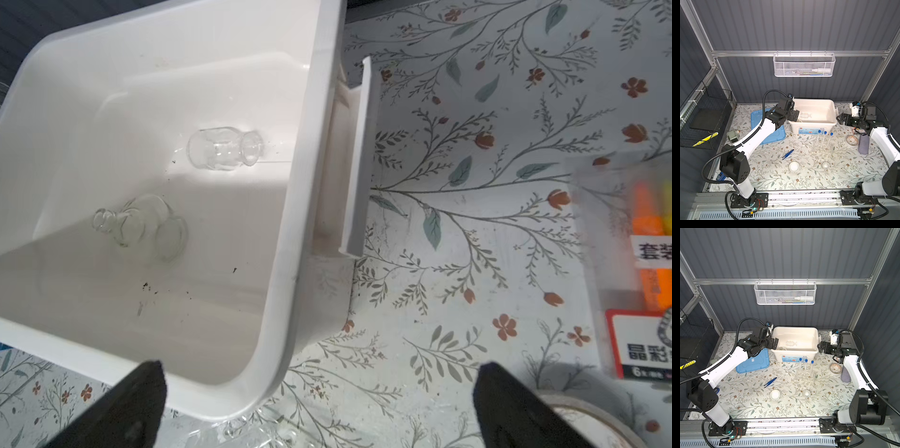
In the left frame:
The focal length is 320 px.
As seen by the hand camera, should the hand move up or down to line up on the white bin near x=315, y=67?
up
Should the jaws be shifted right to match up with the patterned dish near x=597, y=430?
yes
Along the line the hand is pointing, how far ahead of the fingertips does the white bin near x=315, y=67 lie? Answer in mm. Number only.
117
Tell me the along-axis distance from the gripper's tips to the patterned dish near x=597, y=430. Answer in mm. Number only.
59
